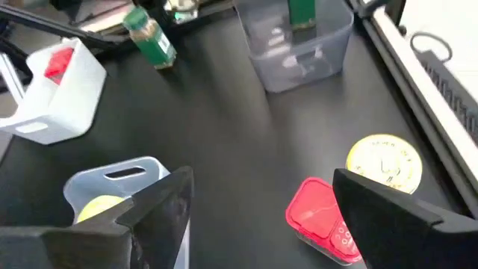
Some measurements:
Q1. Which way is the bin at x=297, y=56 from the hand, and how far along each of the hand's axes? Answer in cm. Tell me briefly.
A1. 6.2 cm right, 4.2 cm up and 24.0 cm forward, gripper frame.

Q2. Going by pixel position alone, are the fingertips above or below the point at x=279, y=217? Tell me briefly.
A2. The fingertips appear above the point at x=279, y=217 in the picture.

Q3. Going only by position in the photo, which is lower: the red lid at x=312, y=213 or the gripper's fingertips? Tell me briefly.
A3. The red lid at x=312, y=213 is lower in the photo.

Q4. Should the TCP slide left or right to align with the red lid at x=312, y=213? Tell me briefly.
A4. Confirmed: right.

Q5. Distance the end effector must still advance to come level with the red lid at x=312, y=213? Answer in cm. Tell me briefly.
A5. About 6.9 cm, forward only.

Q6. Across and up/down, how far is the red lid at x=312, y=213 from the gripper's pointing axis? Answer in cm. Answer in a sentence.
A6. The sideways and vertical offset from the gripper's axis to the red lid at x=312, y=213 is 4.8 cm right and 7.5 cm down.

